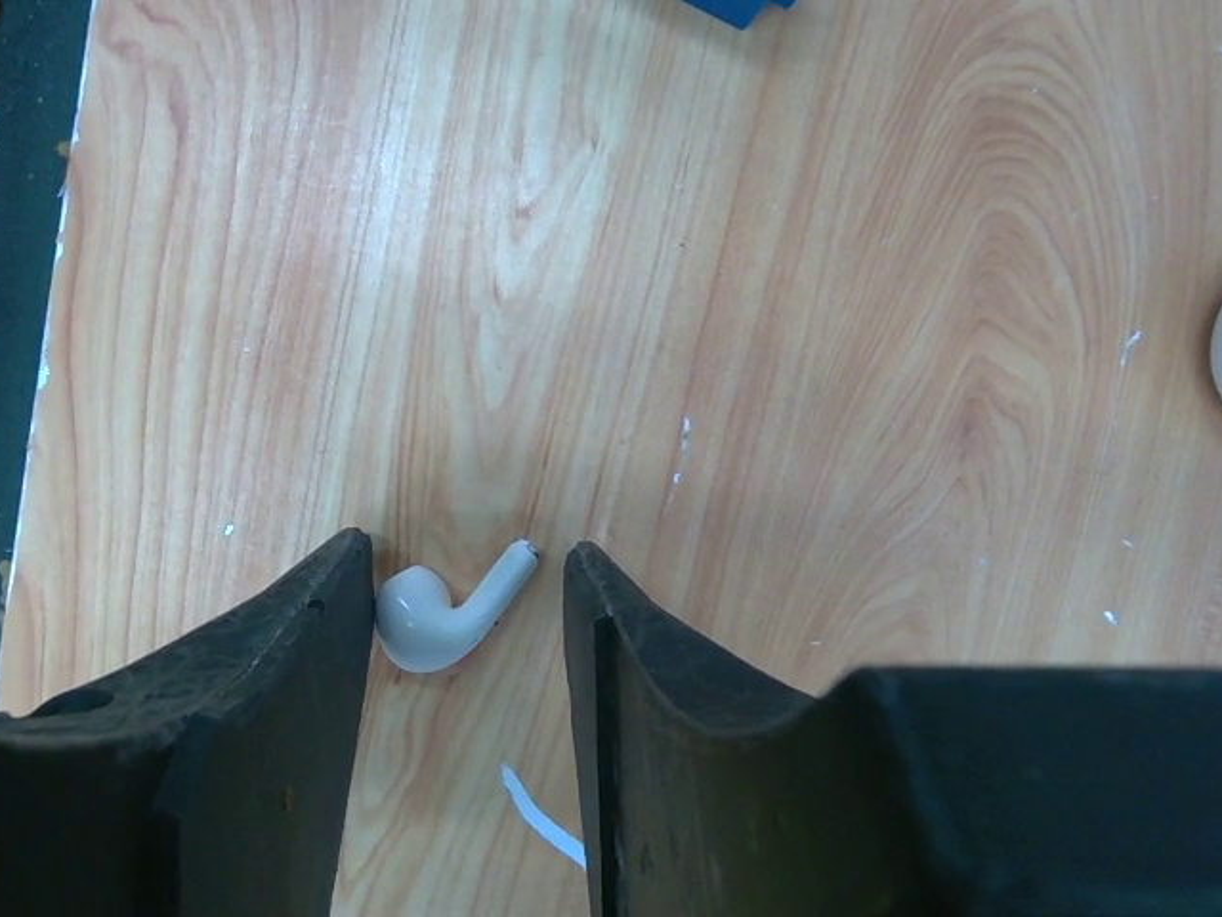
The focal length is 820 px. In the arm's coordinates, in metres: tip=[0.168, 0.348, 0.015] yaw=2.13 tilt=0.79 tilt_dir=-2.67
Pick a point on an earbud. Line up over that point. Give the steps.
Earbud: at (432, 631)
Spot straight below the gripper: (466, 548)
Gap right in the image ≈ -0.006 m
Gap up in the image ≈ -0.014 m
Image right, in the arm's axes = (cos(yaw), sin(yaw)) = (cos(2.13), sin(2.13)) = (-0.531, 0.848)
Image up, in the arm's axes = (-sin(yaw), cos(yaw)) = (-0.848, -0.531)
Move = gap right × image right + gap up × image up = -0.006 × (-0.531, 0.848) + (-0.014) × (-0.848, -0.531) = (0.015, 0.002) m
Goal = tip + move = (0.168, 0.348) + (0.015, 0.002) = (0.183, 0.350) m
Distance to move = √(0.015² + 0.002²) = 0.015 m
Lined up before the move (within 0.02 m)? 0.015 < 0.02, so yes
